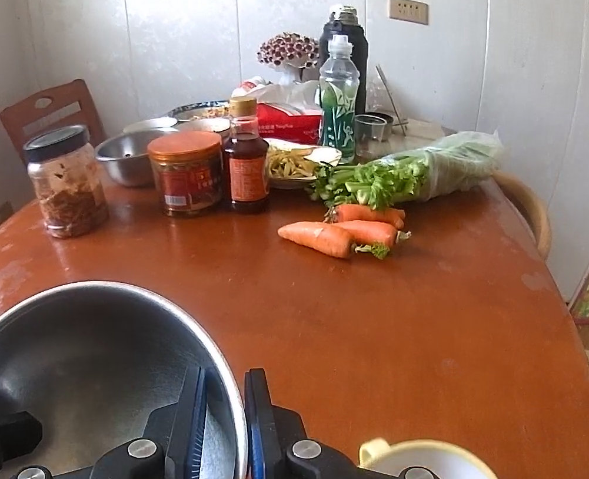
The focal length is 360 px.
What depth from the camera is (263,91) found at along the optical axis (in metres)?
0.662

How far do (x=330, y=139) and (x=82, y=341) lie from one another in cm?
57.4

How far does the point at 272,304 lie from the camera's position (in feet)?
1.118

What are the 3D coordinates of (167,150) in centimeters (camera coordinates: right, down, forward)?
(-15.6, -11.6, 43.2)

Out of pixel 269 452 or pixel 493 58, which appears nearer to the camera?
pixel 269 452

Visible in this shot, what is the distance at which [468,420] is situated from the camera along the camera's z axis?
0.786 feet

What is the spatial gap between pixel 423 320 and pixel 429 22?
1.003m

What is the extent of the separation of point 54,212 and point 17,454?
1.315ft

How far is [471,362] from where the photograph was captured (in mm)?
291

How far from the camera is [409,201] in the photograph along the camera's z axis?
1.645ft

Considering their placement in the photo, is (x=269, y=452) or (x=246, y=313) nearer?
(x=269, y=452)

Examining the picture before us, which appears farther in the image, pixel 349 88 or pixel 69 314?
pixel 349 88

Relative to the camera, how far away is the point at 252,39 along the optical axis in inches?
40.61

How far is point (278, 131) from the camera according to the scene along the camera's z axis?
2.198ft

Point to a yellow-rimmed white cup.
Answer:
(451, 477)

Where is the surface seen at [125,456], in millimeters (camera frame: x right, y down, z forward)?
(-36, 48, 64)

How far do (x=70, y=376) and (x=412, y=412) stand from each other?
0.237 m

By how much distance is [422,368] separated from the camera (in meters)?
0.284
